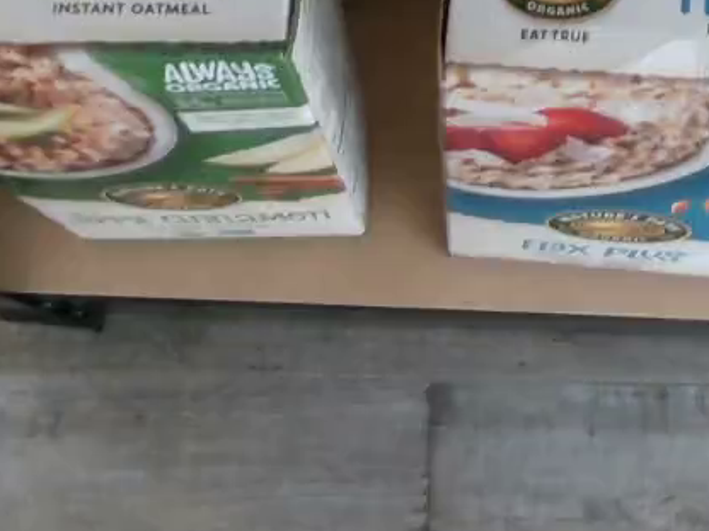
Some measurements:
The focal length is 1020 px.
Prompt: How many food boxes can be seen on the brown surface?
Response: There are two food boxes on the brown surface.

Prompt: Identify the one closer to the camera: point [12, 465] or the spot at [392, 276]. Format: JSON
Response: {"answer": "spot at [392, 276]"}

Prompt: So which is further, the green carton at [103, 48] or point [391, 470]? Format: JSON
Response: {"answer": "point [391, 470]"}

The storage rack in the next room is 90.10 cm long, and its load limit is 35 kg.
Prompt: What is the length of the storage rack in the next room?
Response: The storage rack in the next room is 90.10 cm long.

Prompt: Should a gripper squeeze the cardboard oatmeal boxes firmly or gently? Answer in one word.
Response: Gently

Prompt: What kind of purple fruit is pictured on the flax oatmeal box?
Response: The fruit is red, not purple.

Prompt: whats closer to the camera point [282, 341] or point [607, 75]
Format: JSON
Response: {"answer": "point [607, 75]"}

